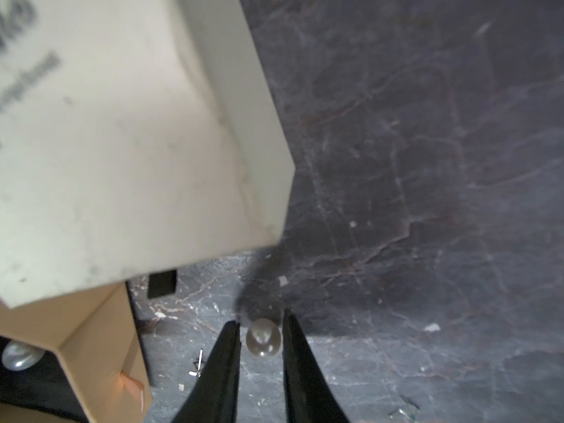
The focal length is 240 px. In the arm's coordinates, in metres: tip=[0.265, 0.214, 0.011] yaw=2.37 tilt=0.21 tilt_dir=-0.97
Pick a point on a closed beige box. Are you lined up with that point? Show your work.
Closed beige box: pixel (92, 147)
Spot straight below the gripper: (261, 340)
Offset right in the image ~ -0.021 m
Offset up in the image ~ 0.077 m
Image right, in the arm's axes = (cos(yaw), sin(yaw)) = (cos(2.37), sin(2.37)) = (-0.717, 0.697)
Image up, in the arm's axes = (-sin(yaw), cos(yaw)) = (-0.697, -0.717)
Move = offset right * image right + offset up * image up = -0.021 * (-0.717, 0.697) + 0.077 * (-0.697, -0.717) = (-0.039, -0.070) m
Target = tip + move = (0.265, 0.214) + (-0.039, -0.070) = (0.226, 0.144) m
Length of the move = sqrt((-0.039)**2 + (-0.070)**2) = 0.080 m
Lined up (within 0.02 m)? 0.080 >= 0.02, so no
